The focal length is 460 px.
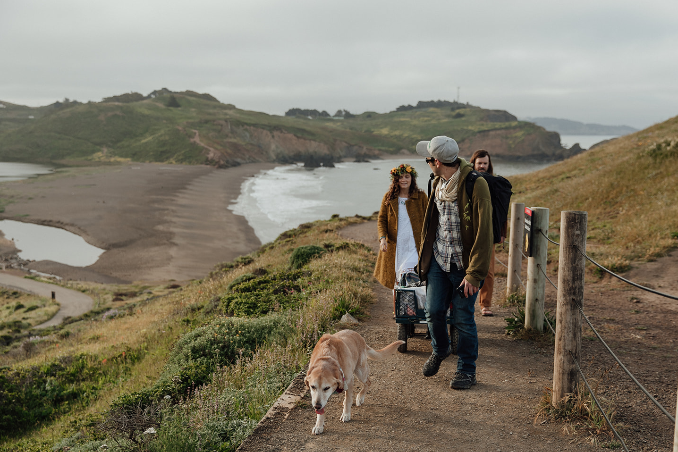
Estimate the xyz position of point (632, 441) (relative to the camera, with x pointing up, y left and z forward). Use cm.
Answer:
(-179, -242, 378)

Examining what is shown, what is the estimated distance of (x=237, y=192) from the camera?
59.3 metres

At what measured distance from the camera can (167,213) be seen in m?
45.0

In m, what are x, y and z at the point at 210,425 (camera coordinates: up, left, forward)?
(-1.86, 1.20, 4.31)

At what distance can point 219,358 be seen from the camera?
23.4 feet

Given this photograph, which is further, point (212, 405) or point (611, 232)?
point (611, 232)

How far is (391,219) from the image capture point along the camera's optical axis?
252 inches

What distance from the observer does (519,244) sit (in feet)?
25.2

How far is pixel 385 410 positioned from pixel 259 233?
33661mm

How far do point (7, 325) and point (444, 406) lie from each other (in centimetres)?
2552

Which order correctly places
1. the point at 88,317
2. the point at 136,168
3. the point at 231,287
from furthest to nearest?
the point at 136,168
the point at 88,317
the point at 231,287

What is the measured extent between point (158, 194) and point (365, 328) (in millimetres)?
53067

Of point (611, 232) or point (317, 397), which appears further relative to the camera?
point (611, 232)

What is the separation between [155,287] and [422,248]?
25.5 meters

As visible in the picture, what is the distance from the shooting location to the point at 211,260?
31.7m

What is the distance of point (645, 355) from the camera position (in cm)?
585

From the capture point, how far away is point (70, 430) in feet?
24.0

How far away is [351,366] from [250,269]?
11728 mm

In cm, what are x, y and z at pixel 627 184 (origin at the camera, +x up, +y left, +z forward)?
(146, -1023, 1634)

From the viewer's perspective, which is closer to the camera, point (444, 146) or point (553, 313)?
point (444, 146)

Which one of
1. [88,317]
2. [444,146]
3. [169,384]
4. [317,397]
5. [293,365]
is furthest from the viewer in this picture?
[88,317]

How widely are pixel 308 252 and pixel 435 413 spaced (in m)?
8.74

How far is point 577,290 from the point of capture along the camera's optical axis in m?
3.99
